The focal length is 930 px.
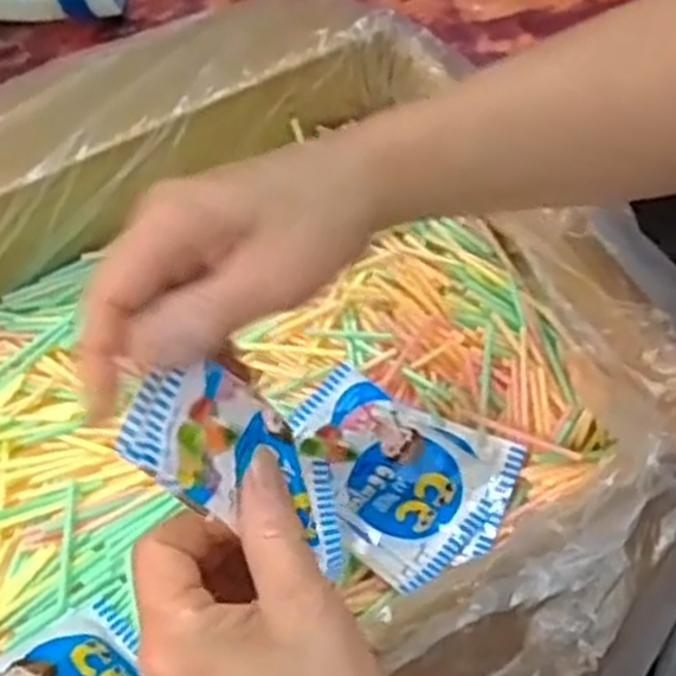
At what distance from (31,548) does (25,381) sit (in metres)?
0.092

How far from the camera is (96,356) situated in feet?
1.032

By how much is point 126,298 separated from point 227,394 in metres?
0.049

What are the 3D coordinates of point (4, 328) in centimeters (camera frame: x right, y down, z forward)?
(-18.3, -0.5, 51.1)

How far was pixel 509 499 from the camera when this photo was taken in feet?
1.446

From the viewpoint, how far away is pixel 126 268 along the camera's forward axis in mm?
314

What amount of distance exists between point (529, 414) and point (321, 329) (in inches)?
4.68

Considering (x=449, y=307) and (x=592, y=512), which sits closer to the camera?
(x=592, y=512)

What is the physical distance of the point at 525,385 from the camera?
466 millimetres

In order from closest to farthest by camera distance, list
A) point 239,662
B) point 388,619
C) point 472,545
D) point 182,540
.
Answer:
point 239,662
point 182,540
point 388,619
point 472,545

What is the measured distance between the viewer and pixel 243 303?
1.042 ft

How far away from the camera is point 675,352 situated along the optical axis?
0.410 m

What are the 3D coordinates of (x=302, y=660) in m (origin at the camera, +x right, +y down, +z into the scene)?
(-0.011, 0.101, 0.288)

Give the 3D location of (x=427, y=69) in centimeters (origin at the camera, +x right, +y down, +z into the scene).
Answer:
(4.7, -14.0, 49.1)

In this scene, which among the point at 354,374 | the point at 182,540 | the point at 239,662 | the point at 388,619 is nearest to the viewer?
the point at 239,662

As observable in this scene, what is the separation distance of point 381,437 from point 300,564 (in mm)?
155

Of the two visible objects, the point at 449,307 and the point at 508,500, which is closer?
the point at 508,500

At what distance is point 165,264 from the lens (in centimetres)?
31.8

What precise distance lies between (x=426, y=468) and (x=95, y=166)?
0.225 meters

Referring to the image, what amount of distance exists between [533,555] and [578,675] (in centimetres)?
4.9

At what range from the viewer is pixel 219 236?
0.319 m

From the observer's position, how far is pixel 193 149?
1.623ft
